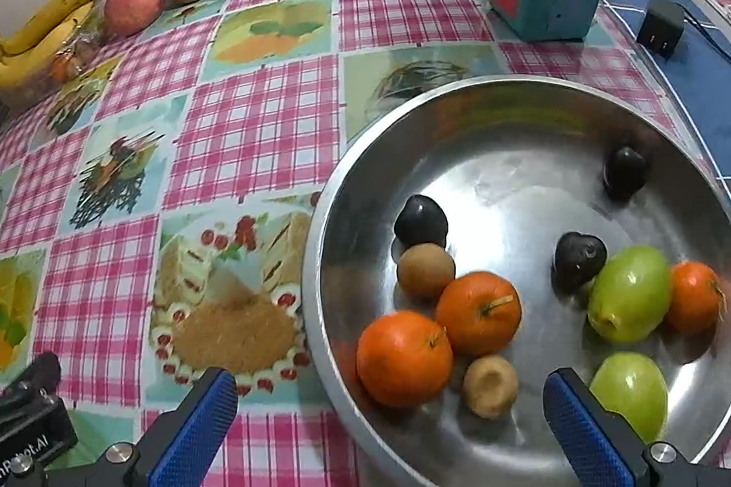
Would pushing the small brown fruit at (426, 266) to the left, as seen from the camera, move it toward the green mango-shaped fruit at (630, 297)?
No.

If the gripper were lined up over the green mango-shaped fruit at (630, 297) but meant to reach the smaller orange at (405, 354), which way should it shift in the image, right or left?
Left.

